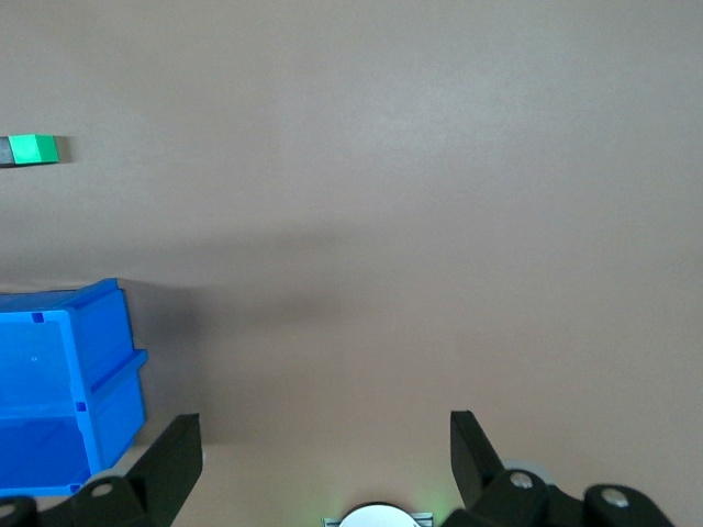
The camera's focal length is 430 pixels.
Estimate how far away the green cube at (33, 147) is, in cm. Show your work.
Physical size ~ 3.6 cm
Edges: (33, 134), (34, 162)
Apparent size = sqrt((34 - 33)**2 + (162 - 134)**2) = 28 px
Depth = focal length * physical size / apparent size = 430 * 3.6 / 28 = 55.3 cm
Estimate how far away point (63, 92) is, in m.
0.570
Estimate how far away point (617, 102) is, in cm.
55.8
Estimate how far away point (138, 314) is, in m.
0.640
